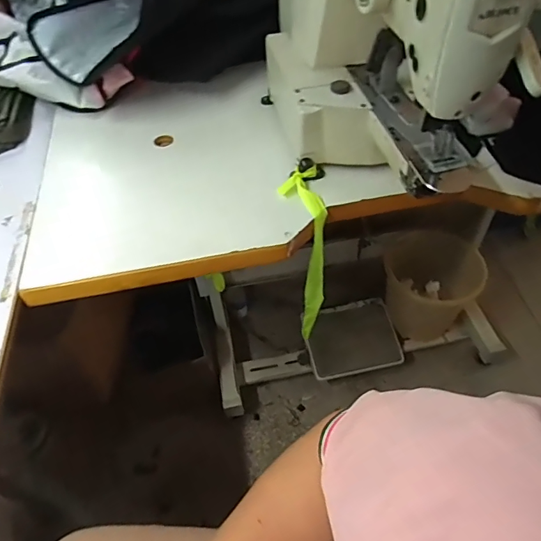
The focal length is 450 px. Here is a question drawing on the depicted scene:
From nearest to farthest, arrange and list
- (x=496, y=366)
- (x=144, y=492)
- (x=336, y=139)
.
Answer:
1. (x=336, y=139)
2. (x=144, y=492)
3. (x=496, y=366)

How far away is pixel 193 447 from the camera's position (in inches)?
47.21

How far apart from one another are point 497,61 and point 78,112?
768 mm

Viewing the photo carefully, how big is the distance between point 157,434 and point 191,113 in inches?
31.68

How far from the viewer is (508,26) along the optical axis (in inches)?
16.98

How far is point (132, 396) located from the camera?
45.20 inches

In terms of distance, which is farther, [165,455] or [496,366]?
[496,366]

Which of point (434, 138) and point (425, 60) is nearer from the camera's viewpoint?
point (425, 60)

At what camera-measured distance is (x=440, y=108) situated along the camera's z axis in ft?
1.615

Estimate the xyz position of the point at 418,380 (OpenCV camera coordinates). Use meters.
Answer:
(0.425, 0.316, 1.294)

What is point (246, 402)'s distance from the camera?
4.389ft

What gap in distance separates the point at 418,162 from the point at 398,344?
83.9 cm

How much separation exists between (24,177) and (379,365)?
40.41 inches

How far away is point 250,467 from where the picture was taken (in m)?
1.218

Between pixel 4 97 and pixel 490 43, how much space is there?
3.031 feet

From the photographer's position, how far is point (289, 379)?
1.339 m

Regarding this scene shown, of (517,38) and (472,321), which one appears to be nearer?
(517,38)

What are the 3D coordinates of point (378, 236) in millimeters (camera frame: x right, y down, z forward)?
(289, -91, 1200)

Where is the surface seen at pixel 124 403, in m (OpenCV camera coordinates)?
(-0.366, 0.334, 1.130)

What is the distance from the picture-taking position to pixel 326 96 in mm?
685

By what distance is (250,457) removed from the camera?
4.067ft

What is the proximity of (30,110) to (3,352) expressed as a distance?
60.2 centimetres

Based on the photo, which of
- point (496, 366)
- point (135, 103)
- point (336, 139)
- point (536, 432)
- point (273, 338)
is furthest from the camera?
point (273, 338)
